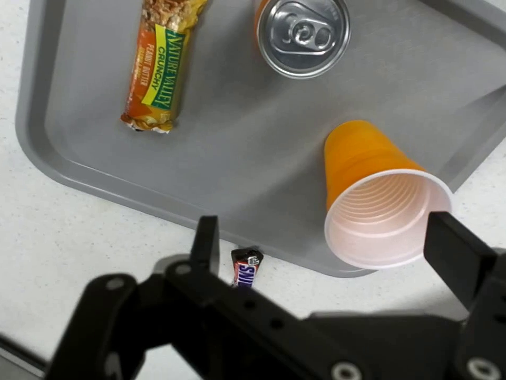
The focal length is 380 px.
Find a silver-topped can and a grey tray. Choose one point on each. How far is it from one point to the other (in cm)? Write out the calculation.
Silver-topped can: pixel (301, 25), depth ≈ 21.8 cm
Grey tray: pixel (437, 66), depth ≈ 33.4 cm
Difference across the image ≈ 13.4 cm
Depth difference = 33.4 - 21.8 = 11.6 cm
Distance = sqrt(difference across the image^2 + depth difference^2) = sqrt(13.4^2 + 11.6^2) = 17.7 cm
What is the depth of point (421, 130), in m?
0.368
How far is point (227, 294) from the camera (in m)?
0.096
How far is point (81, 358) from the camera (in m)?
0.079
